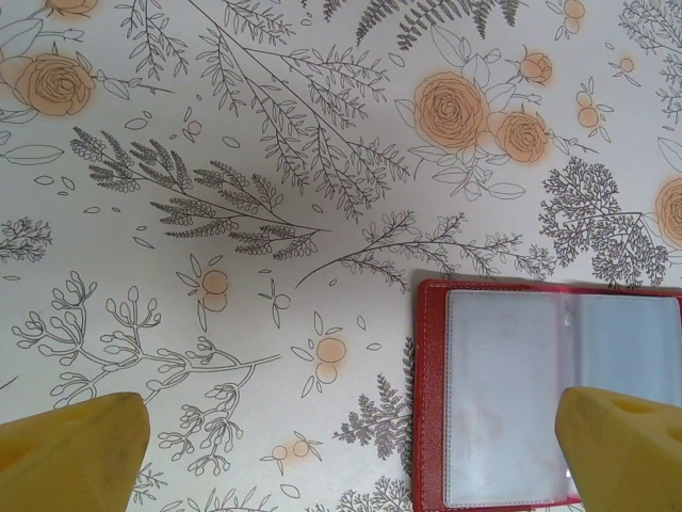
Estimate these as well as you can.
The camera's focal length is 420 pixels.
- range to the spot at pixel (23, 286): 0.16 meters.
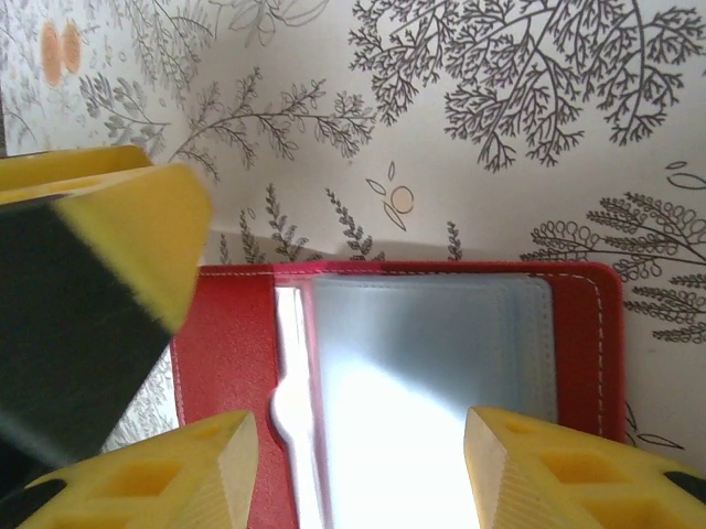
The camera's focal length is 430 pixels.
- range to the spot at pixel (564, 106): 0.09 meters.
